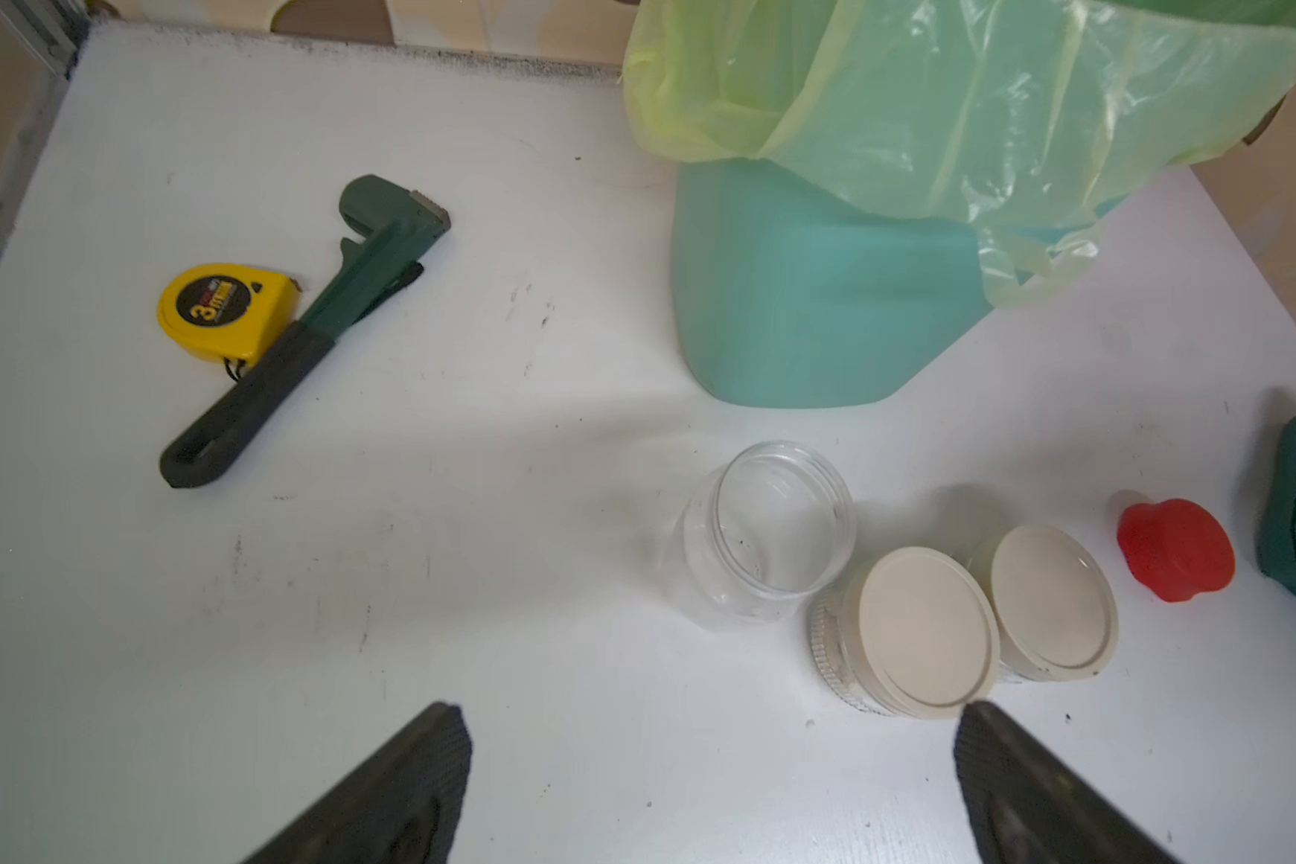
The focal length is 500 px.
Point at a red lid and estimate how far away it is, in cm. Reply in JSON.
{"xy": [1176, 548], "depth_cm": 35.7}
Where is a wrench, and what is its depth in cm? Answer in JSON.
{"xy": [310, 325], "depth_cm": 30.8}
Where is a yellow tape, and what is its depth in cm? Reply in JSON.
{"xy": [225, 310], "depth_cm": 29.1}
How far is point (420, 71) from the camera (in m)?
0.43
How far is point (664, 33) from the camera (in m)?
0.22
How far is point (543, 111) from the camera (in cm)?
43.6
